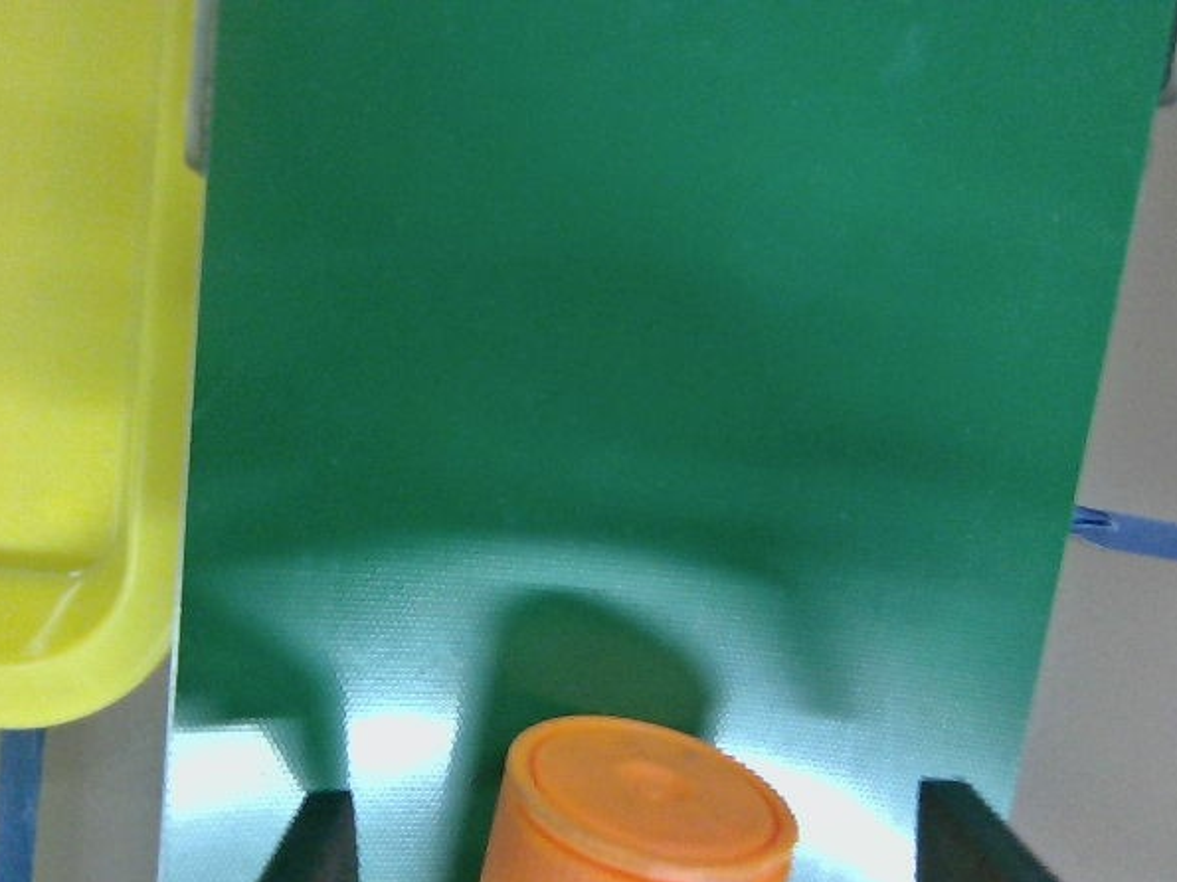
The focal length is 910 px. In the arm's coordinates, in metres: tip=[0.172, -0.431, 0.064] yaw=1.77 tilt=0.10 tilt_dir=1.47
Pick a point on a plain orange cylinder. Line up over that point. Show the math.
Plain orange cylinder: pixel (633, 839)
Where the gripper would land: (631, 812)
Offset right in the picture: about -0.004 m
Offset up in the picture: about 0.010 m (as if seen from straight overhead; perspective puts the point's pixel below the landing spot)
Picture right, in the arm's axes = (cos(yaw), sin(yaw)) = (cos(1.77), sin(1.77)) = (-0.198, 0.980)
Picture up, in the arm's axes = (-sin(yaw), cos(yaw)) = (-0.980, -0.198)
Move = offset right * picture right + offset up * picture up = -0.004 * (-0.198, 0.980) + 0.010 * (-0.980, -0.198) = (-0.009, -0.006) m
New position = tip + move = (0.172, -0.431) + (-0.009, -0.006) = (0.163, -0.437) m
Distance to move = sqrt((-0.009)^2 + (-0.006)^2) = 0.011 m
Lined up before the move (within 0.02 m)? 0.011 < 0.02, so yes
